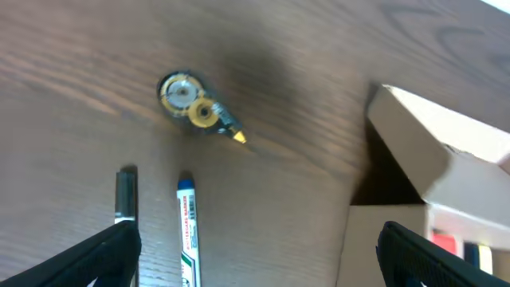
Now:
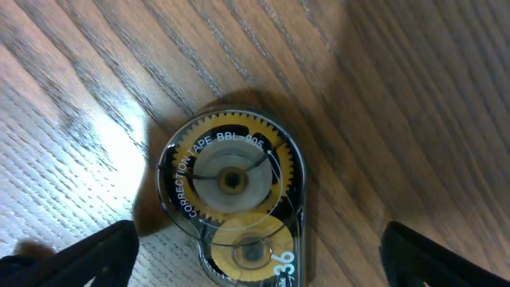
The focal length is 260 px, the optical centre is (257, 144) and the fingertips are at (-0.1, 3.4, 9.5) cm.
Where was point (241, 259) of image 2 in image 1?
[200, 115]
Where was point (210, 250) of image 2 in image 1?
[188, 116]
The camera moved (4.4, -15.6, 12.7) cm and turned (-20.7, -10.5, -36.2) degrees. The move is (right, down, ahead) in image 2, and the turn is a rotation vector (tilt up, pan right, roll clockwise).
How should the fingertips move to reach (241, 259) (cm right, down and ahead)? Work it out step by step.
In image 1: (200, 115)
Lens distortion: small
Without the rotation = (200, 115) rotated by (20.7, 10.5, 36.2) degrees = (304, 1)
Shift in y = 1 − 259 = -258 px
Pixels from centre = 1 − 144 = -143 px
Depth = (focal length × move down − pixels from centre × move ahead) ÷ shift = (260 × (-15.6) − (-143) × 12.7) ÷ (-258) = (-4056 − (-1816.1)) ÷ (-258) = -2239.9 ÷ (-258) = 8.7 cm
Right of the camera = (x − centre x) × depth ÷ focal length = (241 − 257) × 8.7 ÷ 260 = -0.5 cm
Down from the camera = (y − centre y) × depth ÷ focal length = (259 − 144) × 8.7 ÷ 260 = 3.8 cm
From the fingertips = (right, down, depth) − fingertips = (-0.5, 3.8, 8.7) − (-0.1, 3.4, 9.5) = (-0.4, 0.4, -0.8) cm
If I closed now, would that point be between the fingertips? yes
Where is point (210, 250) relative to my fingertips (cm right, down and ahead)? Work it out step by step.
In image 1: (188, 116)
Lens distortion: small
Without the rotation = (188, 116) rotated by (20.7, 10.5, 36.2) degrees = (293, -5)
Shift in y = -5 − 250 = -255 px
Pixels from centre = -5 − 144 = -149 px
Depth = (focal length × move down − pixels from centre × move ahead) ÷ shift = (260 × (-15.6) − (-149) × 12.7) ÷ (-255) = (-4056 − (-1892.3)) ÷ (-255) = -2163.7 ÷ (-255) = 8.5 cm
Right of the camera = (x − centre x) × depth ÷ focal length = (210 − 257) × 8.5 ÷ 260 = -1.5 cm
Down from the camera = (y − centre y) × depth ÷ focal length = (250 − 144) × 8.5 ÷ 260 = 3.5 cm
From the fingertips = (right, down, depth) − fingertips = (-1.5, 3.5, 8.5) − (-0.1, 3.4, 9.5) = (-1.4, 0.1, -1.0) cm
If I closed now, would that point be between the fingertips? yes
